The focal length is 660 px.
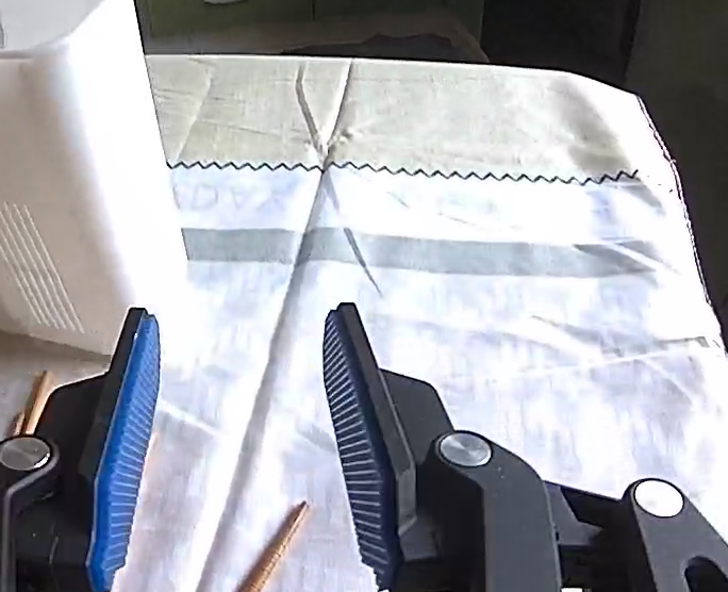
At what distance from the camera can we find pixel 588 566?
0.266ft

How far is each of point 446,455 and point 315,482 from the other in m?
0.163

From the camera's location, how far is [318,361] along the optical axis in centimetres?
28.1

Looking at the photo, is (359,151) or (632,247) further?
(359,151)

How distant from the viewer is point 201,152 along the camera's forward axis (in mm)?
374

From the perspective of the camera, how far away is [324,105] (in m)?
0.403

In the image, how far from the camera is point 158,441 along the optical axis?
0.252 m

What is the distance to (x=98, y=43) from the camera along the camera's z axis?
0.171 meters

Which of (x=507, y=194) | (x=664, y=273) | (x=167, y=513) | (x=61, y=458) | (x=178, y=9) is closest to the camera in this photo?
(x=61, y=458)

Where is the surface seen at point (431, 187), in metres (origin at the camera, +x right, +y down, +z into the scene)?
(0.037, -0.057, 0.353)

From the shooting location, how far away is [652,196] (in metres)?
0.346

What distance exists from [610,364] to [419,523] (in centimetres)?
22.0

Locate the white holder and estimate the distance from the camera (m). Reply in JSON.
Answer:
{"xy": [16, 151], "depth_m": 0.181}

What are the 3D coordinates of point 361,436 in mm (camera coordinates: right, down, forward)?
(0, 22, 100)

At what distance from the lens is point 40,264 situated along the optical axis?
0.748 feet

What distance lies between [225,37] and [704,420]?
1782 mm

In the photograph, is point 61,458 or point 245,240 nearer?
point 61,458

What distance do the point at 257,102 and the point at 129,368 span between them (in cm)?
34.0
